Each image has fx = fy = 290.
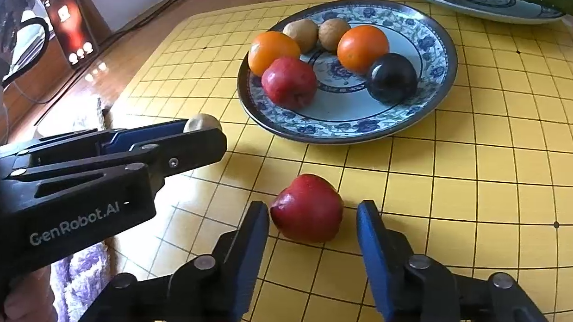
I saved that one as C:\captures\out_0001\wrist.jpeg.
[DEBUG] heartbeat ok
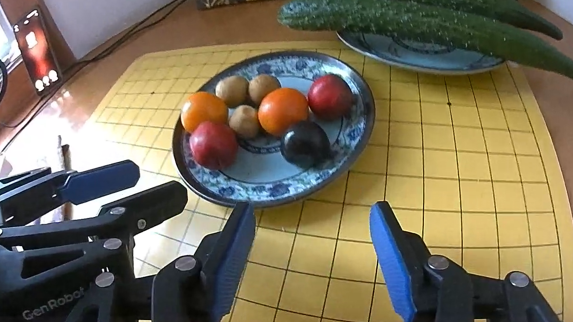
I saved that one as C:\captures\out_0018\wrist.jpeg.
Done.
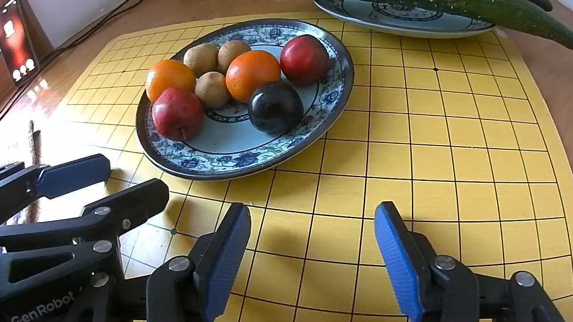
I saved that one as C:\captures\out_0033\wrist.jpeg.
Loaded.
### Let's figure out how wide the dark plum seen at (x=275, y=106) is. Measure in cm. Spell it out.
three centimetres

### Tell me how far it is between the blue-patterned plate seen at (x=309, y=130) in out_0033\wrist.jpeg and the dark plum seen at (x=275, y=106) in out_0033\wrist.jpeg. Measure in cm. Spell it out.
two centimetres

